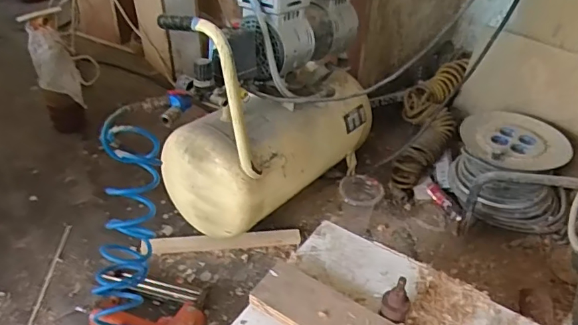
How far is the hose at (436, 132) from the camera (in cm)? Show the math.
Edges: (468, 54), (400, 197)
True size ≈ 39.6 cm
Apparent size = sqrt((468 - 400)^2 + (197 - 54)^2) = 158 px
Focal length ≈ 500 px
Depth = focal length * true size / apparent size = 500 * 39.6 / 158 = 125.3 cm
